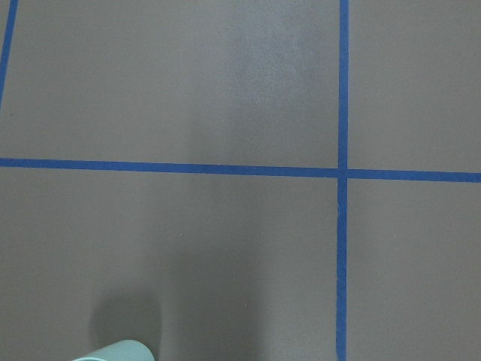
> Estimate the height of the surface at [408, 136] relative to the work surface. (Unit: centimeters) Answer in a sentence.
Measured up from the work surface, the surface at [408, 136] is at 0.0cm.
